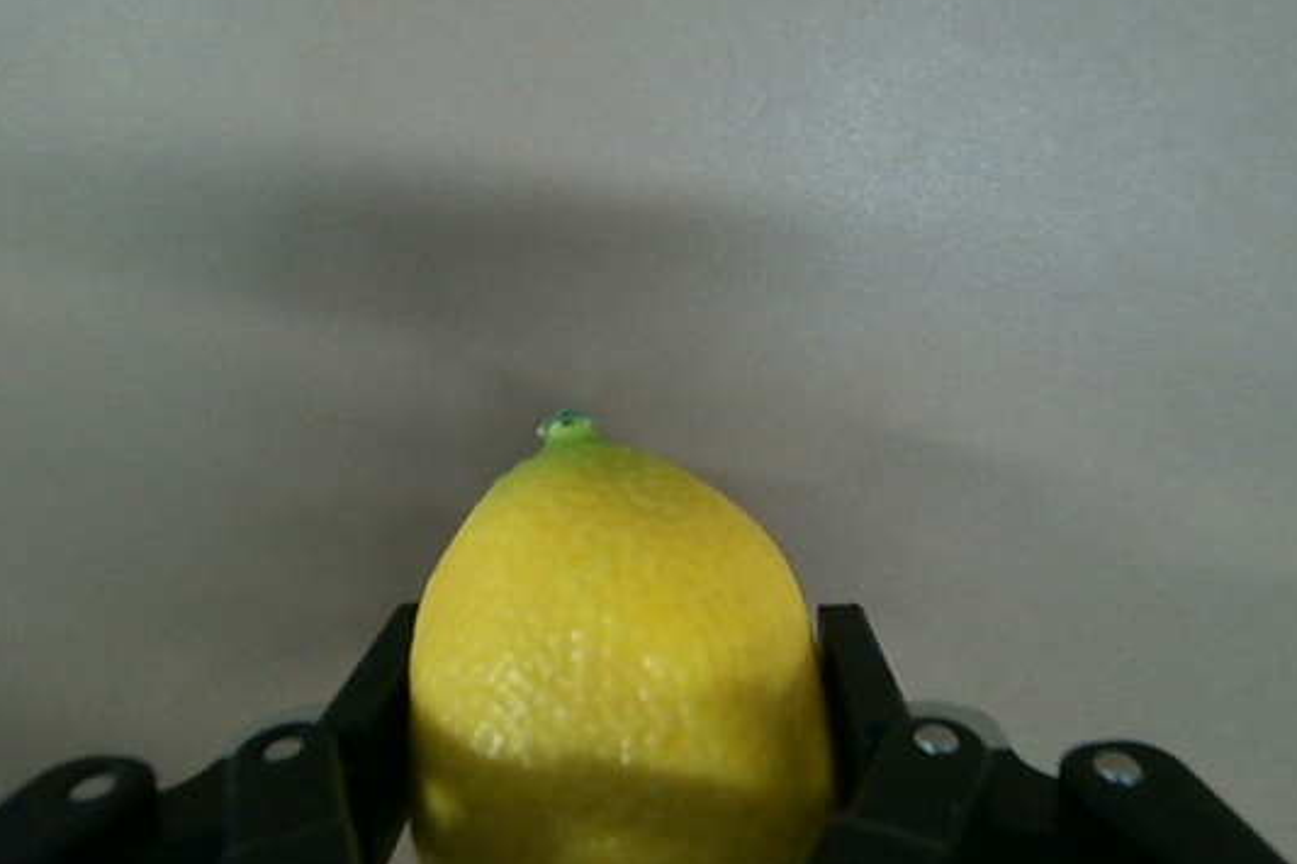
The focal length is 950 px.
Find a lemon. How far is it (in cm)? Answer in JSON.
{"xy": [616, 692], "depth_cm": 11.1}
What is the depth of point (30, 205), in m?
0.235
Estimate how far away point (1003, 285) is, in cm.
22.9
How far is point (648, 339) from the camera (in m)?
0.233
